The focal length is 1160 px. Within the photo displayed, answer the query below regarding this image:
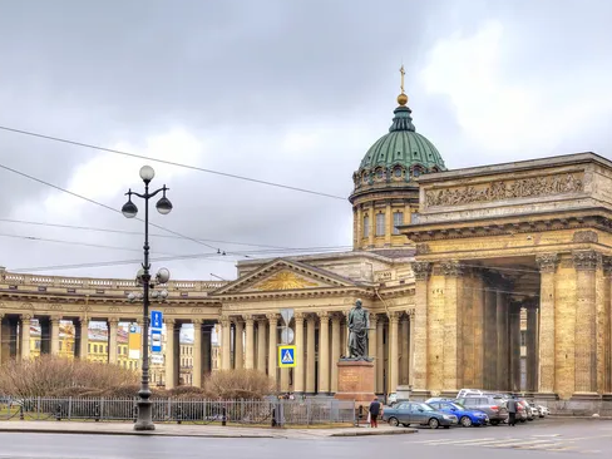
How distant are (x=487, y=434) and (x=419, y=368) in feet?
97.2

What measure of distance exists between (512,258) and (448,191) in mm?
6446

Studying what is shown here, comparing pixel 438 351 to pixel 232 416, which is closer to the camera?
pixel 232 416

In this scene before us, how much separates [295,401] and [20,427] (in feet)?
44.1

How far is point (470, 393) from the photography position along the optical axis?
65.6 m

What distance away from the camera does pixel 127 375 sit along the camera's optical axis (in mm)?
73590

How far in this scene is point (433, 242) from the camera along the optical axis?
77.9 m

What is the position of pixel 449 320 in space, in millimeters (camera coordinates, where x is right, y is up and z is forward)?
(9472, -5998, 76485)

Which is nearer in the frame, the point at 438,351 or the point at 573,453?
the point at 573,453

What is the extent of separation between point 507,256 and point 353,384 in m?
18.3

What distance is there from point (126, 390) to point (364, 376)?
13493mm

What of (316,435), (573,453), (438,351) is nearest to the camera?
(573,453)

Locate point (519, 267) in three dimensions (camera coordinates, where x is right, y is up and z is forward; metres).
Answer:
(14.75, -2.64, 80.03)

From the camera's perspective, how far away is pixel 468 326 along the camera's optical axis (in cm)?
7705

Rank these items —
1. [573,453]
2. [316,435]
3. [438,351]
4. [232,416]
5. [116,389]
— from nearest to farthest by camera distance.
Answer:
[573,453]
[316,435]
[232,416]
[116,389]
[438,351]

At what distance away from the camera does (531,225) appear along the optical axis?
72657 millimetres

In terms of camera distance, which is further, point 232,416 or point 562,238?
point 562,238

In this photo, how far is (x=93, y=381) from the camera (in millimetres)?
66586

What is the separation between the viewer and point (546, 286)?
7240 cm

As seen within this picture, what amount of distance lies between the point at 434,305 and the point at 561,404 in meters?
11.4

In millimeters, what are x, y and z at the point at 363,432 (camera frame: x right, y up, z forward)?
(2319, -8232, 47088)

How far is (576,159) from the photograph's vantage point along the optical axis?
7068cm

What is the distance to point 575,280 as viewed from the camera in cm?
7135
